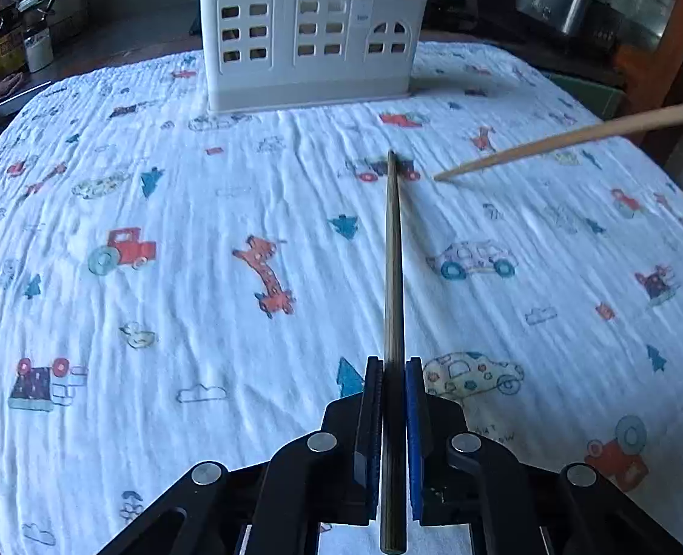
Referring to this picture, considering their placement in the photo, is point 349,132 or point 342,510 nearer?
point 342,510

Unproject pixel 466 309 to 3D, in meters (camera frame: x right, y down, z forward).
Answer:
(0.060, 0.016, 0.174)

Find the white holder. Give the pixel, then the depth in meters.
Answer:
(313,28), 0.251 meters

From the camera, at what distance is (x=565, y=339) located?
0.164 meters

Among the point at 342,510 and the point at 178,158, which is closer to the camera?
the point at 342,510

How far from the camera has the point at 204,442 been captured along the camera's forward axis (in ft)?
0.427

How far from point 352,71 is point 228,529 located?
32.5 cm

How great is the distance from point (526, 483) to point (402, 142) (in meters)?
0.251

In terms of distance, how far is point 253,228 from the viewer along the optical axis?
20.2cm

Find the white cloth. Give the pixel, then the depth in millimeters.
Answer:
(149,222), 202 millimeters

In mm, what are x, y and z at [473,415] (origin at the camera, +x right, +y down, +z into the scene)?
(53, 58, 141)

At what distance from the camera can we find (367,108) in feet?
1.004

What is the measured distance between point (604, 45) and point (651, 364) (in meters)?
1.075

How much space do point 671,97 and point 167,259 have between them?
1.203m

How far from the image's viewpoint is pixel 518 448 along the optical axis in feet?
0.427

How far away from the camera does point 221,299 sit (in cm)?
17.2

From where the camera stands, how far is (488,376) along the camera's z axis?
151mm

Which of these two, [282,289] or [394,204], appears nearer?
[282,289]

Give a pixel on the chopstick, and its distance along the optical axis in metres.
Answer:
[393, 271], 0.164 metres

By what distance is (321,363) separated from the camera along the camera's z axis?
0.155 meters
